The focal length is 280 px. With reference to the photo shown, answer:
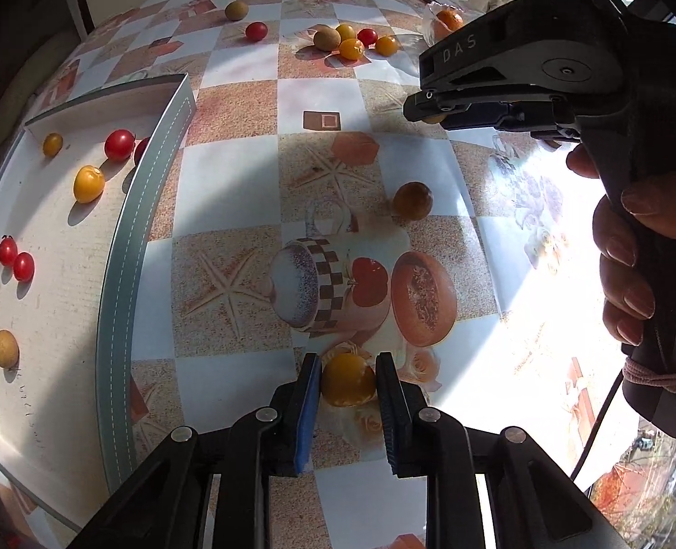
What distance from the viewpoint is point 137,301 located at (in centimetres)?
12.8

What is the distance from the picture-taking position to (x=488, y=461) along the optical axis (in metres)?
0.057

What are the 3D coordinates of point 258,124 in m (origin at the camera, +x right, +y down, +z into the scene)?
(-0.055, -0.102, 0.167)

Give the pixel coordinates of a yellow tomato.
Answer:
(348, 381)

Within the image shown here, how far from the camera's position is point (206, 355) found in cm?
12.8

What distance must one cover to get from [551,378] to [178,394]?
0.242 m

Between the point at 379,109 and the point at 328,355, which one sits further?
the point at 379,109

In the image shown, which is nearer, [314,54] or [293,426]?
[293,426]

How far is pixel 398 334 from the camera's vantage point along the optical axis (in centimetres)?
14.6

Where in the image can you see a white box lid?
[49,250]

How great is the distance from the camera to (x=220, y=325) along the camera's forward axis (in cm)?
13.3

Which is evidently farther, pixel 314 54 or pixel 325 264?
pixel 314 54

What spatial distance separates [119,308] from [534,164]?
33.1 cm

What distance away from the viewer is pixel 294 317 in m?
0.140

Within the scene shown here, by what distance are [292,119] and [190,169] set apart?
0.076 metres

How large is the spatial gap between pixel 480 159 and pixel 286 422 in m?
0.220

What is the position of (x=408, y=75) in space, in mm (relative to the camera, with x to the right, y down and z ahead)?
(62, -185, 207)

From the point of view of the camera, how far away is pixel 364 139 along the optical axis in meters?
0.176

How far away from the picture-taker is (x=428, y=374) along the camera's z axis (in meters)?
0.143
